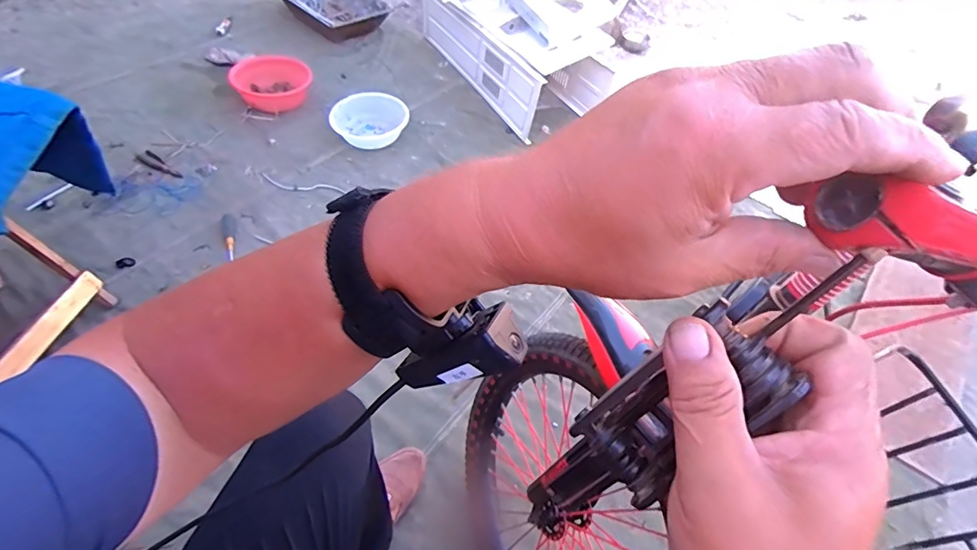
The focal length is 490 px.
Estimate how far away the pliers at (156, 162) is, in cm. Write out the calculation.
Opposite edges: (138, 153), (183, 177)
True size across the view ≈ 16.8 cm
Apparent size = √((183 − 138)² + (177 − 153)²) = 51 px
Distance from the camera = focal length × true size / apparent size = 490 × 16.8 / 51 = 161.4 cm
